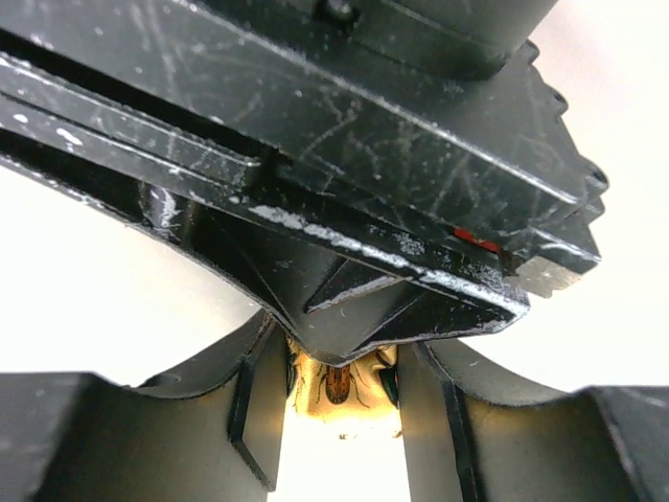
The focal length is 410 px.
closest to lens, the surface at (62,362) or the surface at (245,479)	The surface at (245,479)
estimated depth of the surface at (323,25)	1.7 in
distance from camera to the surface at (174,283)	6.0 in
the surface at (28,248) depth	5.9 in
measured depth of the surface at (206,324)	6.2 in
